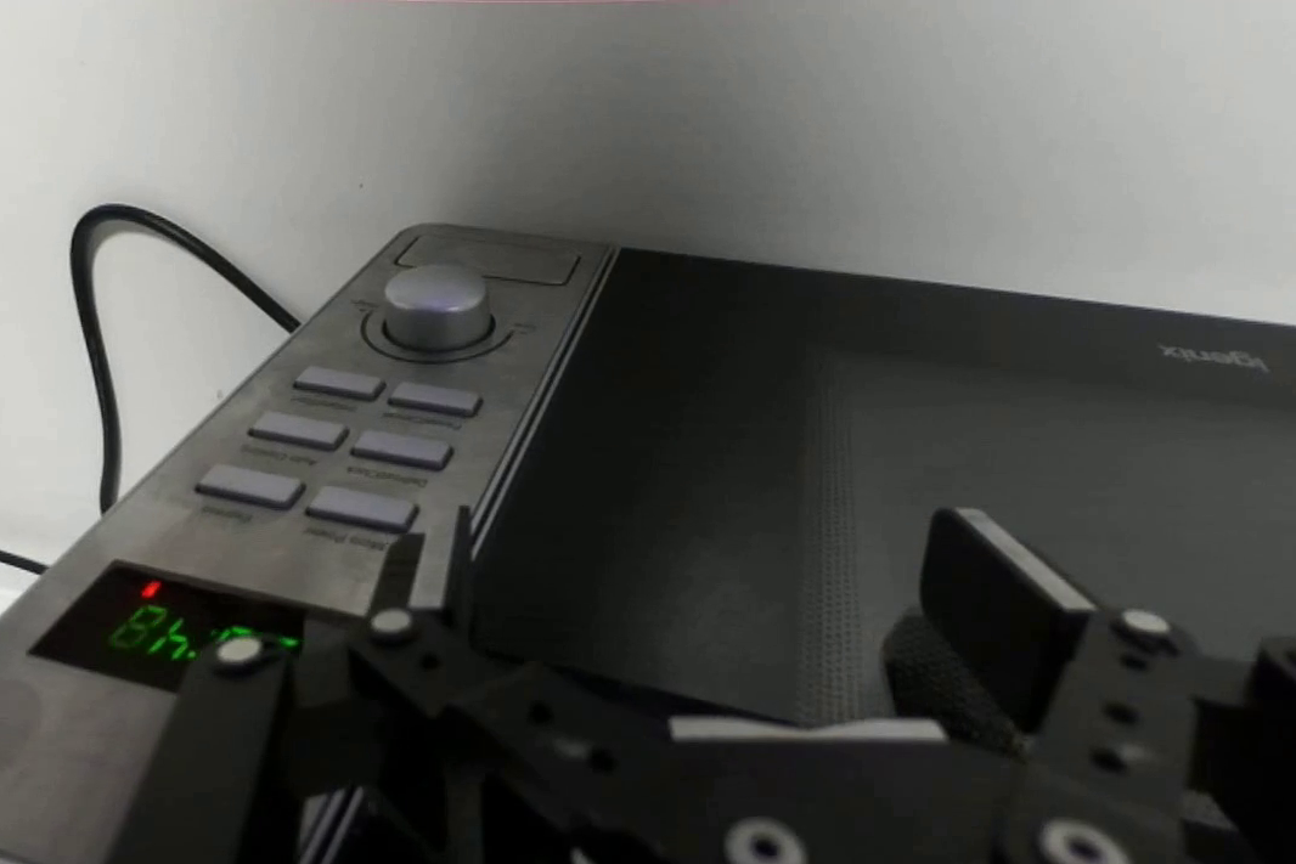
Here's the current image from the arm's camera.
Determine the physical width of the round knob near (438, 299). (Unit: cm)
2.9 centimeters

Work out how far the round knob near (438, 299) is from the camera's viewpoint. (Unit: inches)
9.3 inches

